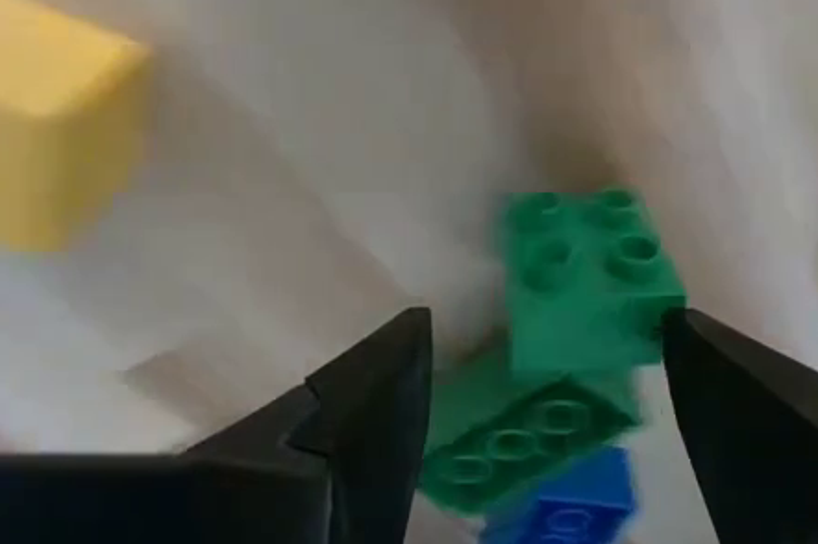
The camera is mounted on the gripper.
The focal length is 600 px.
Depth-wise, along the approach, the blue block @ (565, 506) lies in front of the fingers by 3.3 centimeters.
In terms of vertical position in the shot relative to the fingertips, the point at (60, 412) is further down.
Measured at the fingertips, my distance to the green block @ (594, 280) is 1.3 centimeters.
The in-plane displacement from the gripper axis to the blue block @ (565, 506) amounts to 1.0 centimeters to the right and 7.5 centimeters down.
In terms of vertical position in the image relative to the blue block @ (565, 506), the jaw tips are further up.
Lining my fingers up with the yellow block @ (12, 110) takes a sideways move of 8.2 centimeters to the left.
